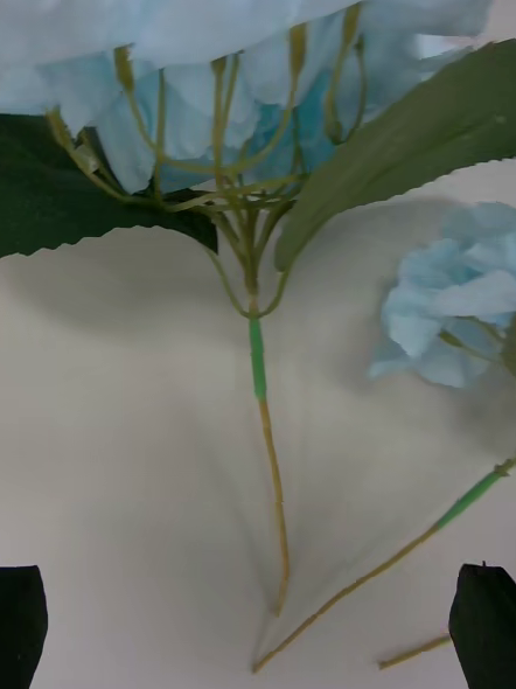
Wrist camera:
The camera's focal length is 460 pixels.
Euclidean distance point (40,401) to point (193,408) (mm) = 68
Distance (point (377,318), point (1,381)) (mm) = 170
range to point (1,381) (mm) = 198
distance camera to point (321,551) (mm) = 235
